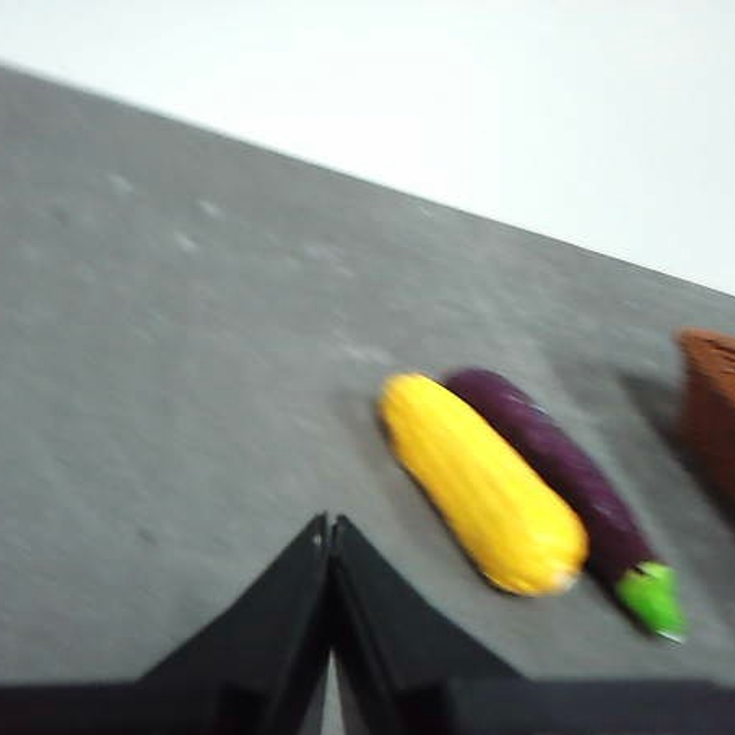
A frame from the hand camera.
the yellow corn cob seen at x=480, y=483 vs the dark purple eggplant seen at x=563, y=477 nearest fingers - the yellow corn cob
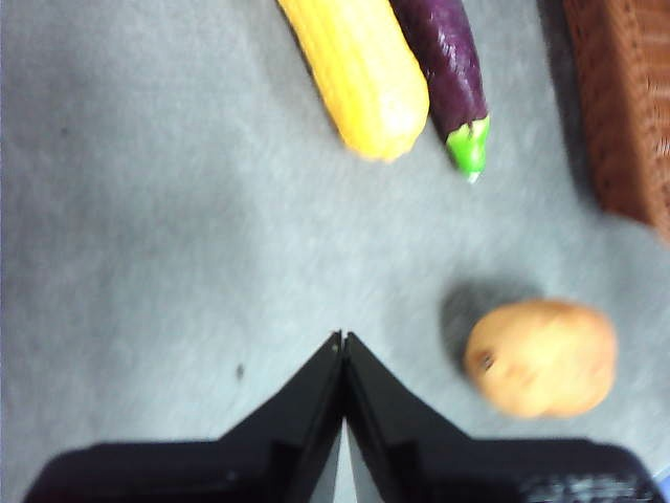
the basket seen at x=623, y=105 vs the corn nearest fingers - the corn
